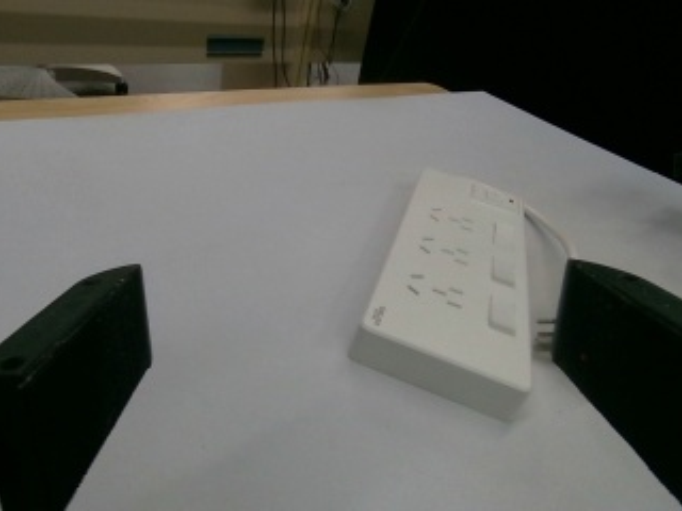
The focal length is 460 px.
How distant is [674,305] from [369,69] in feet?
5.675

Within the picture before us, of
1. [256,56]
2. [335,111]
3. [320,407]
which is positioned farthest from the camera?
[256,56]

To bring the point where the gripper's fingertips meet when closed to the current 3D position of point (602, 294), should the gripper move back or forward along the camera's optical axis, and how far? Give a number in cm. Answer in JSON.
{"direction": "back", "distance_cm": 2.6}

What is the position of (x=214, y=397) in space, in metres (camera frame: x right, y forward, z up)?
(-0.058, 0.205, -0.064)

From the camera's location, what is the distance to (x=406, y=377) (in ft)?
0.777

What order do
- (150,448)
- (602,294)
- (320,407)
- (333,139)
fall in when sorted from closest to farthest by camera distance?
(602,294) < (150,448) < (320,407) < (333,139)

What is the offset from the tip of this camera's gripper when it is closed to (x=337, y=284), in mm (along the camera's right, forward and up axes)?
(-3, 174, -10)

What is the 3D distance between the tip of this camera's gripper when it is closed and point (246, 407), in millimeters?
118

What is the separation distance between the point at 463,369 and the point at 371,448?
0.058 meters

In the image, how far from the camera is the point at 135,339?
88 millimetres

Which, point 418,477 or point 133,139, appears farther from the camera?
point 133,139

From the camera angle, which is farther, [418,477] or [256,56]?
[256,56]

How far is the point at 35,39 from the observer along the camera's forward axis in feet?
3.872

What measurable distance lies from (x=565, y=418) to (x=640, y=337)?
0.189 m

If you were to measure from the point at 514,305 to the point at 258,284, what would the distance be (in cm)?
14.7

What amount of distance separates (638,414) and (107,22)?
1540 mm

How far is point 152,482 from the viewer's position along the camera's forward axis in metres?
0.170

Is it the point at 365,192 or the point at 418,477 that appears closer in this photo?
the point at 418,477

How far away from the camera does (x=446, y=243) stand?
0.308 meters

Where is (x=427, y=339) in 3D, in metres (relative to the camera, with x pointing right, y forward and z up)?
(0.042, 0.233, -0.042)

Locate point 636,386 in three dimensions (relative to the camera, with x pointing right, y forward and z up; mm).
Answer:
(49, 81, -22)

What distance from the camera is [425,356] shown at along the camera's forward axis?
22.8 cm

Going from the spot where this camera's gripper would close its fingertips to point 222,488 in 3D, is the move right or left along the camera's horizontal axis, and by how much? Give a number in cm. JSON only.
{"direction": "left", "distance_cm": 4.6}

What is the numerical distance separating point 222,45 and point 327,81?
1.556 feet

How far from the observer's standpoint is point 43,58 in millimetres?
1217

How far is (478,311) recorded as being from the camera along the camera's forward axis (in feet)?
0.852

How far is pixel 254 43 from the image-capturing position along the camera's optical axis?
155.2cm
